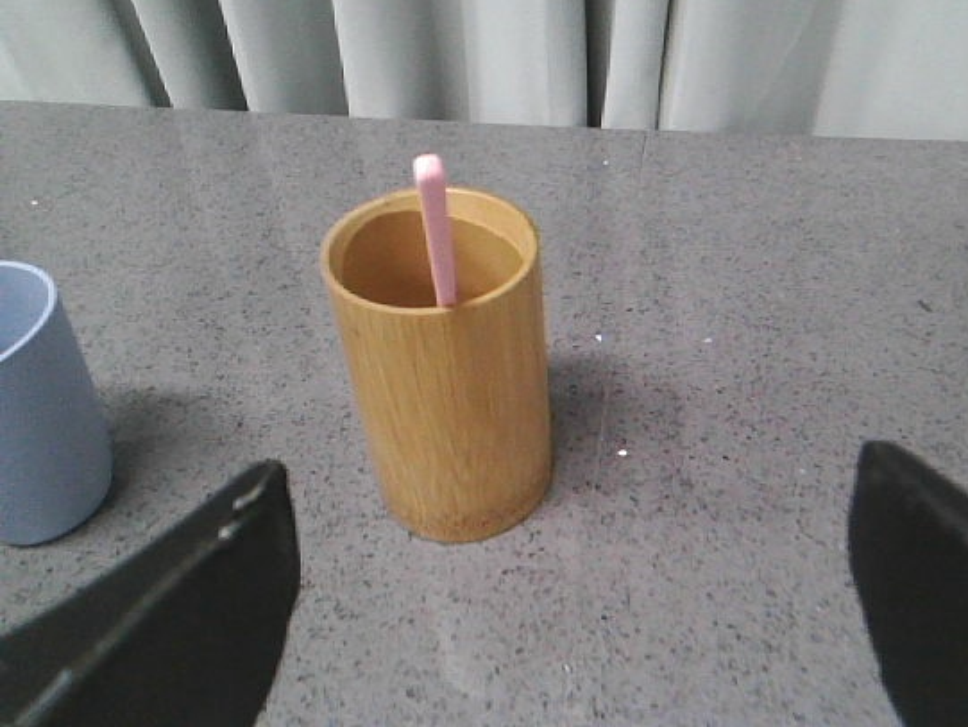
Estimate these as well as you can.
Must the end effector translate rightward to align with the cup at (451, 382)?
Options: No | Yes
No
How far should you strafe to line up with the pink chopstick?
Options: left: 3.9 centimetres | right: 3.9 centimetres
left: 3.9 centimetres
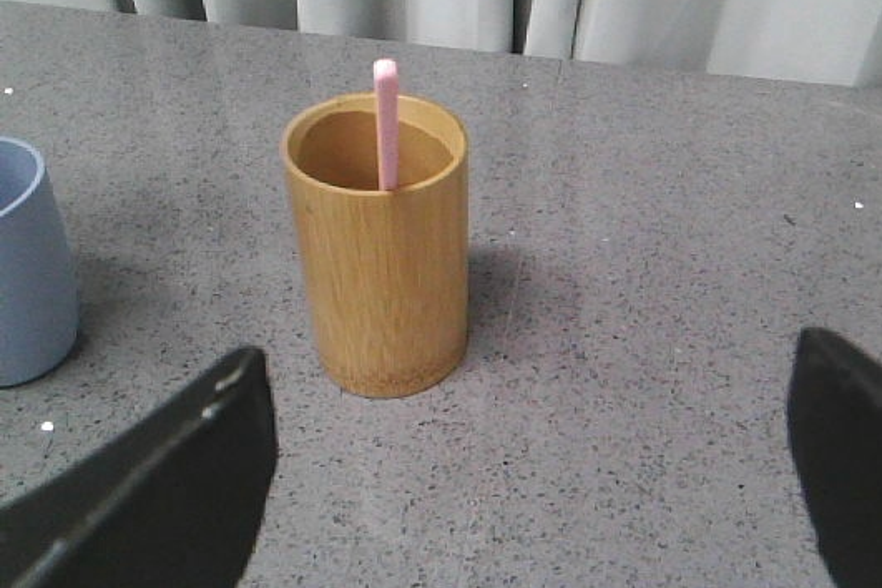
Must the end effector translate rightward to align with the blue cup?
Options: No | Yes
No
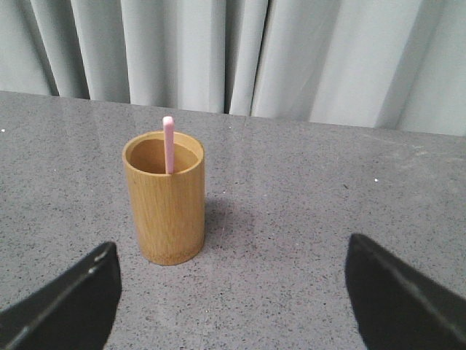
Must the end effector translate rightward to align with the cup?
Options: Yes | No
No
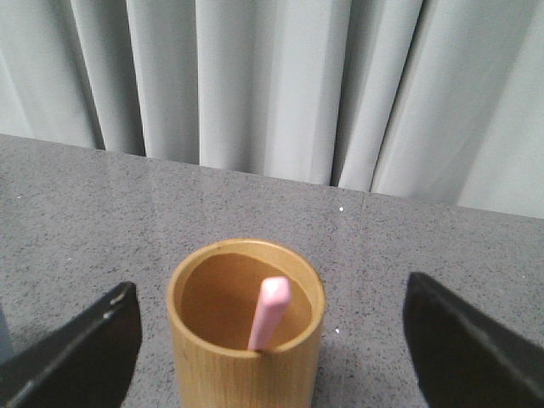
Must the end effector translate rightward to align with the cup at (214, 286)?
Options: Yes | No
No
